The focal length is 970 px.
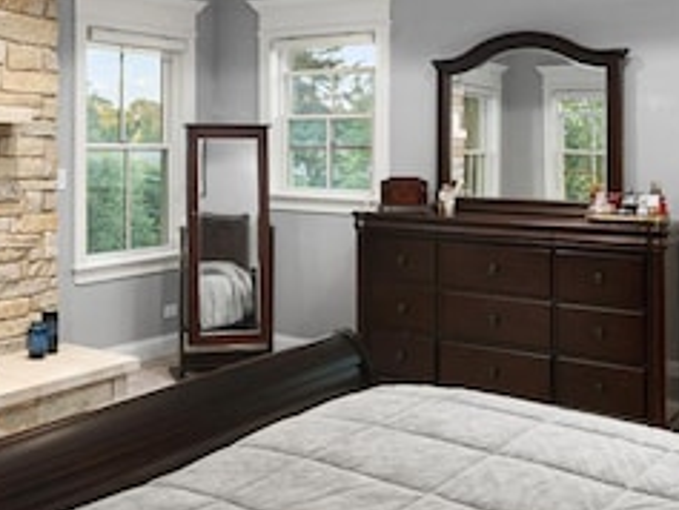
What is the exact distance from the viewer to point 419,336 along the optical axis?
494 cm

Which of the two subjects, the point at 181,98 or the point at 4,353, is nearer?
the point at 4,353

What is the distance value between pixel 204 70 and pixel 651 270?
3061 millimetres

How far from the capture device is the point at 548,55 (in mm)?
5030

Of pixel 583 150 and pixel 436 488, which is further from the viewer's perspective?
pixel 583 150

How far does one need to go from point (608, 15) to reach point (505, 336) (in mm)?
1646

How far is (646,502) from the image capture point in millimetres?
1981

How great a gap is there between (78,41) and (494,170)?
2.35m

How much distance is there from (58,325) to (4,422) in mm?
981

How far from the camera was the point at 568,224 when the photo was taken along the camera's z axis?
15.2 ft

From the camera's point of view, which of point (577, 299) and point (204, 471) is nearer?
point (204, 471)

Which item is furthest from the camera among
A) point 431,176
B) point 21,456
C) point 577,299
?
point 431,176

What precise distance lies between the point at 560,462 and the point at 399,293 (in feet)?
9.25

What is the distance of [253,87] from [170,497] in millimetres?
4445

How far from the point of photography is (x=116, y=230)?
5.64 m

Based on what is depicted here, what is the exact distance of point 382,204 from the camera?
5365 mm

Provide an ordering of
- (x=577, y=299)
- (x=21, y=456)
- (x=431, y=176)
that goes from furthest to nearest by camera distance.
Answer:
(x=431, y=176), (x=577, y=299), (x=21, y=456)

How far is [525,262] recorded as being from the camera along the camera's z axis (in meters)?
4.65

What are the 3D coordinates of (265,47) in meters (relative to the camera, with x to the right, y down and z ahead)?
(-0.47, -1.30, 5.97)

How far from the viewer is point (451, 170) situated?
5.37 meters

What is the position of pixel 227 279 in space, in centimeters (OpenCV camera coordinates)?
(-66, 14, 567)

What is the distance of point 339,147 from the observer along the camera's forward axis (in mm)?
5840

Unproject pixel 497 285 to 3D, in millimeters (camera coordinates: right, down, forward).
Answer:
(714, 128, 4725)
